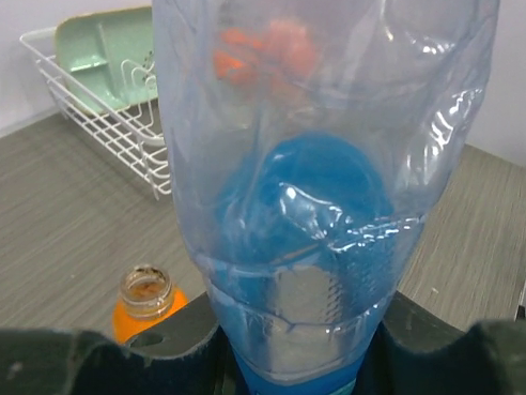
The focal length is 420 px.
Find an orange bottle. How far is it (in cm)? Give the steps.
Pixel: (150, 298)
Opposite edges: (112, 317), (169, 279)
Size in the image = √((169 - 112)² + (317 - 279)²) = 69 px
Physical size ≈ 5.3 cm
Distance from the camera = focal length × physical size / size in the image = 420 × 5.3 / 69 = 32.3 cm
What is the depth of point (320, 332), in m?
0.074
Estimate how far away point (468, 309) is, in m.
0.492
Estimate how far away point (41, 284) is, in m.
0.428
